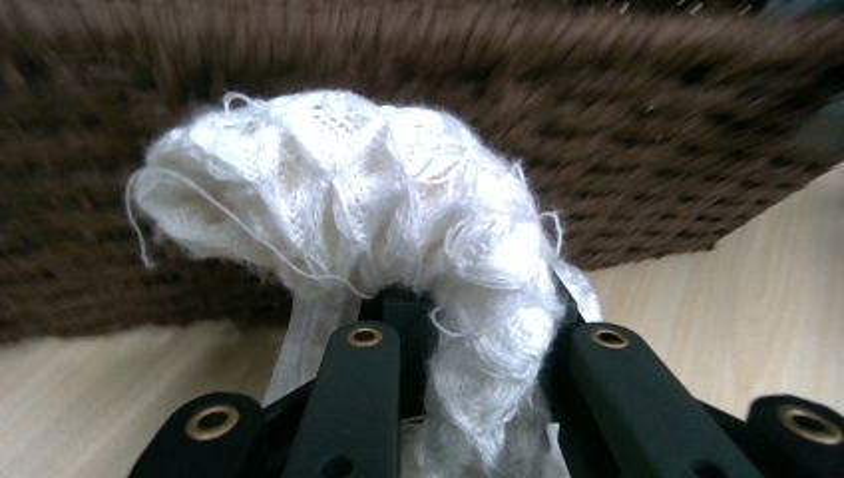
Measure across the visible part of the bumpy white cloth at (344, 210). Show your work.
Real span: about 6.5 cm
Endpoints: (225, 107), (536, 377)
Apparent span = sqrt((536 - 225)^2 + (377 - 107)^2) = 412 px
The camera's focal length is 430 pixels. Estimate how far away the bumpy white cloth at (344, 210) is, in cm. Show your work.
Depth = focal length * real span / apparent span = 430 * 6.5 / 412 = 6.8 cm
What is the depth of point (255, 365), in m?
0.155
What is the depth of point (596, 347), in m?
0.069
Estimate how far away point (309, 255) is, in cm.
7.2
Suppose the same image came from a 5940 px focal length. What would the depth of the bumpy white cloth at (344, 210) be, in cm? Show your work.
Depth = focal length * real span / apparent span = 5940 * 6.5 / 412 = 93.7 cm
